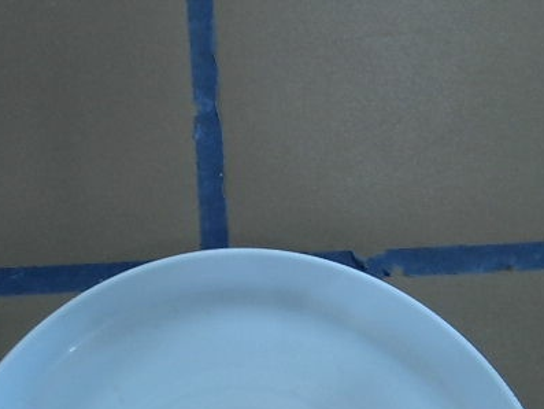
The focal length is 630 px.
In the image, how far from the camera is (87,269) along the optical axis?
8.35 inches

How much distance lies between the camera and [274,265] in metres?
0.198

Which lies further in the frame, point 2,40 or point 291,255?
point 2,40

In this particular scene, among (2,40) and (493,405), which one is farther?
(2,40)

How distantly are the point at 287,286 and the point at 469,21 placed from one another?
124 millimetres

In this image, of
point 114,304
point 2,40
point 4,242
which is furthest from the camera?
point 2,40

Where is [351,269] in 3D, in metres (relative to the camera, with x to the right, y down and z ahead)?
(0.025, 0.020, 0.198)

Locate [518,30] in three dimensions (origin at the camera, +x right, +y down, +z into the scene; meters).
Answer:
(0.090, -0.063, 0.245)

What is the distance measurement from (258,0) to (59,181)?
100 millimetres

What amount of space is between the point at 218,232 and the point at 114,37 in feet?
0.276

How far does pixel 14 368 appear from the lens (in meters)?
0.183

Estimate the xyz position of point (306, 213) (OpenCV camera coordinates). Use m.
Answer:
(0.012, 0.003, 0.221)

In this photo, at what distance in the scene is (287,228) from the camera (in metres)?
0.219

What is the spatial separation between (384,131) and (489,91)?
0.136ft

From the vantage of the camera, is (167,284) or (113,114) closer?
(167,284)

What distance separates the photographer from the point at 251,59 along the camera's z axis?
9.32 inches

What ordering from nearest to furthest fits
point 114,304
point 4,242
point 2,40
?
point 114,304 → point 4,242 → point 2,40

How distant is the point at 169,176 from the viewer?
22.3cm

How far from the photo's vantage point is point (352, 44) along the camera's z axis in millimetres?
240

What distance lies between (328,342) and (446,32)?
12.4cm

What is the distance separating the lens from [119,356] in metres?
0.194

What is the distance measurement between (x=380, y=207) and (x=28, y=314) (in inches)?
4.95

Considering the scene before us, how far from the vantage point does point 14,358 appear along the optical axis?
0.600 ft
